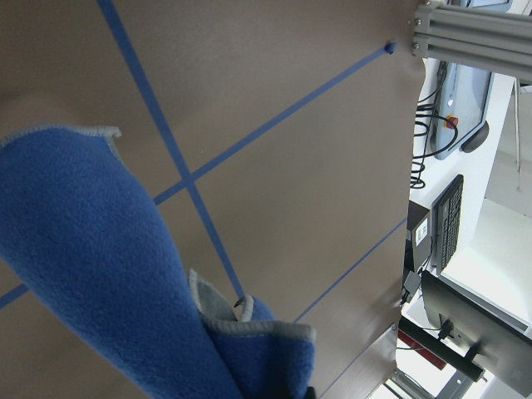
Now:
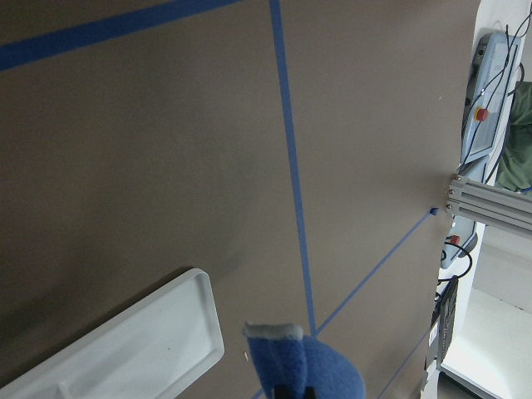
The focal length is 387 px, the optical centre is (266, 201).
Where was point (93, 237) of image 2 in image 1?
out of view
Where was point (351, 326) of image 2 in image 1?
[261, 185]
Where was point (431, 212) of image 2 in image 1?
[387, 49]
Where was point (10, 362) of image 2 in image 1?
out of view
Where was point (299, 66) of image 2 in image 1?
out of view
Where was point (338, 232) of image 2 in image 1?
[197, 27]
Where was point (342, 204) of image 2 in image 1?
out of view
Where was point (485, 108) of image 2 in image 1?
out of view
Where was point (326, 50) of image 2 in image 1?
out of view
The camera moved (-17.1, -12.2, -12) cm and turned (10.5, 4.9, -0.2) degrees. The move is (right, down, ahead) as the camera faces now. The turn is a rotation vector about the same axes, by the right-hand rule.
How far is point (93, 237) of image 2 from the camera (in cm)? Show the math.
In image 1: out of view, so can't triangulate
Depth: about 23.8 cm
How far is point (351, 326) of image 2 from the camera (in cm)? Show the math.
In image 1: (261, 185)
Lens distortion: small
Without the rotation = (261, 185) rotated by (-10.5, -4.9, 0.2) degrees = (227, 256)
Disparity in x = 227 - 351 = -124 px
Pixels from centre = 227 - 266 = -39 px
Depth = (focal length * move right - pixels from centre * move ahead) / disparity = (387 * (-17.1) - (-39) * (-12)) / (-124) = (-6617.7 - 468) / (-124) = -7085.7 / (-124) = 57.1 cm
